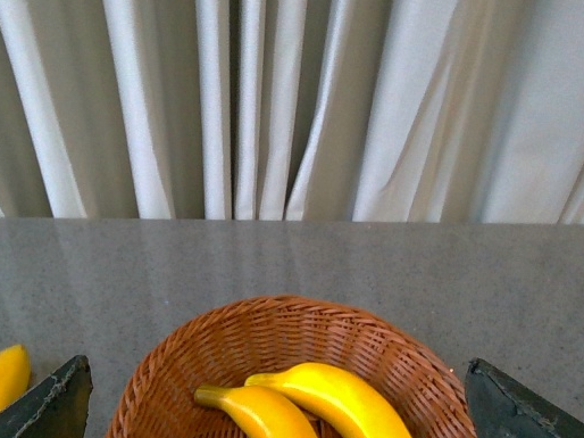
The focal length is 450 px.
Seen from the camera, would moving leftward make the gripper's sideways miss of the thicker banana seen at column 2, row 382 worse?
No.
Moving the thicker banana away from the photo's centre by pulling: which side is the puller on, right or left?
Left.
